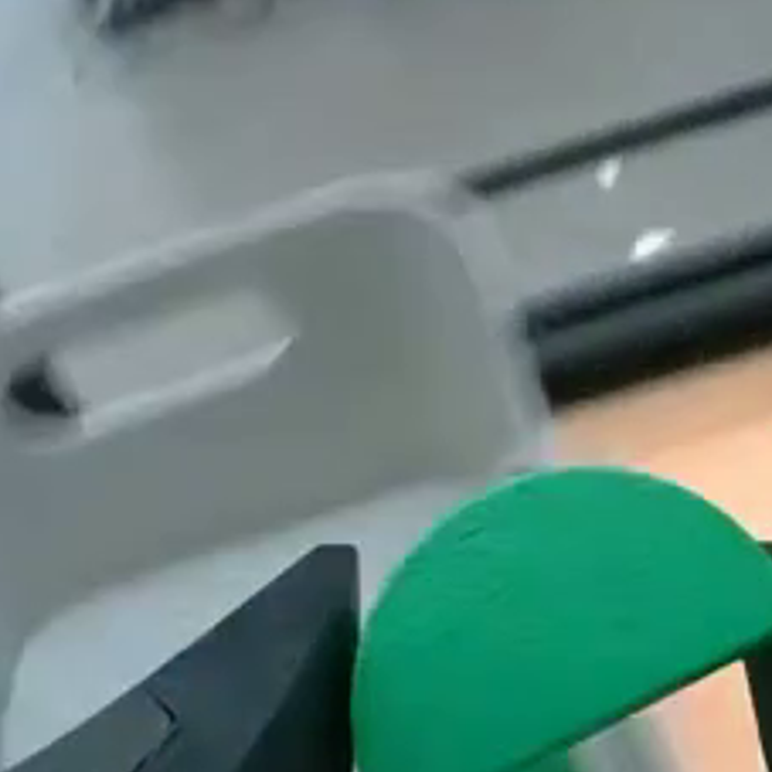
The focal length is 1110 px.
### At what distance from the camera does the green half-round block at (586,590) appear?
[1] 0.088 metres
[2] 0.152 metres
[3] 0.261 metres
[1]

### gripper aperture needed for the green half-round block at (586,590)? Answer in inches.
0.8 inches.

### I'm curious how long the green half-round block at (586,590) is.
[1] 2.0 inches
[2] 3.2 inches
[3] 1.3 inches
[3]

